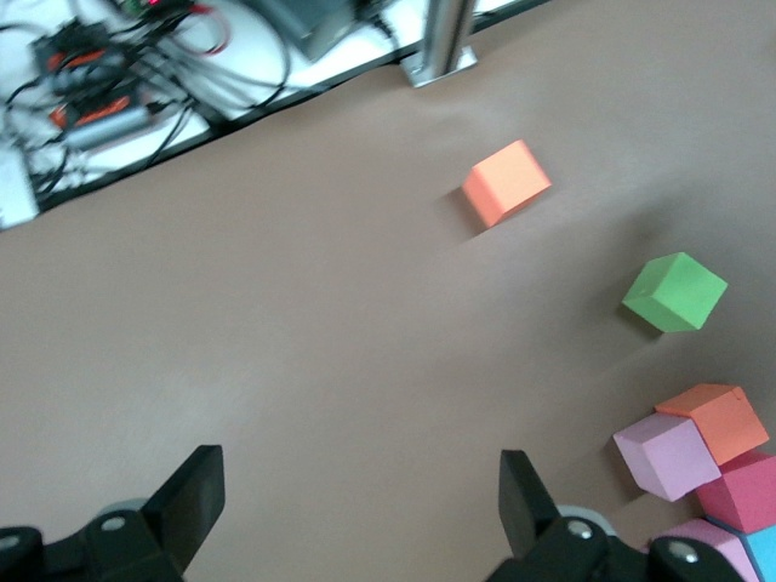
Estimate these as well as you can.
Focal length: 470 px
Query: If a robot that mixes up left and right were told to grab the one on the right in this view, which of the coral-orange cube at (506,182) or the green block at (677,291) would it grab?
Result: The coral-orange cube
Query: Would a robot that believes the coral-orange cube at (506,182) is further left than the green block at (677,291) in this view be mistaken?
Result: No
